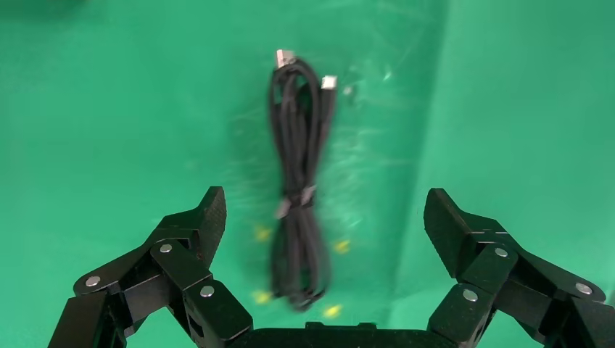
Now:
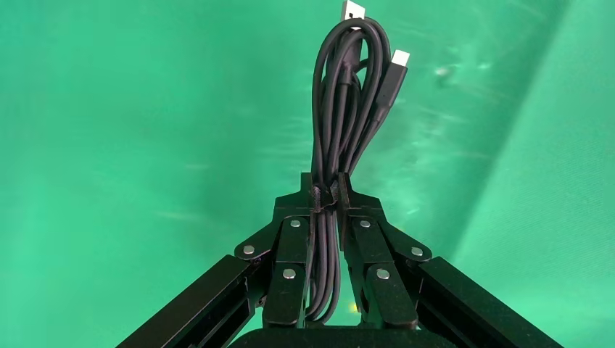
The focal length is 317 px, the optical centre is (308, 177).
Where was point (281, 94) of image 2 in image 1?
[208, 143]
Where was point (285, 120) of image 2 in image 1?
[217, 166]
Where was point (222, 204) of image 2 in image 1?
hidden
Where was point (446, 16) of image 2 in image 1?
[338, 37]
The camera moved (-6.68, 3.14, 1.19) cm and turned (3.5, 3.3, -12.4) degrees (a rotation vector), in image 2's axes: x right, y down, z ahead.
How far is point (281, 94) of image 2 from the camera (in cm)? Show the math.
In image 1: (208, 143)
Lens distortion: small
Corrected for the turn = (208, 143) rotated by (-3.5, -3.3, 12.4) degrees = (196, 139)
Parallax in x = 196 − 281 = -85 px
Pixels from centre = 196 − 308 = -112 px
Depth = (focal length × move right − pixels from centre × move ahead) / parallax = (317 × (-6.68) − (-112) × 1.19) / (-85) = (-2117.56 − (-133.28)) / (-85) = -1984.28 / (-85) = 23.3 cm
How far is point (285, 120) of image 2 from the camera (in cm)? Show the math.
In image 1: (217, 166)
Lens distortion: small
Corrected for the turn = (217, 166) rotated by (-3.5, -3.3, 12.4) degrees = (200, 164)
Parallax in x = 200 − 285 = -85 px
Pixels from centre = 200 − 308 = -108 px
Depth = (focal length × move right − pixels from centre × move ahead) / parallax = (317 × (-6.68) − (-108) × 1.19) / (-85) = (-2117.56 − (-128.52)) / (-85) = -1989.04 / (-85) = 23.4 cm
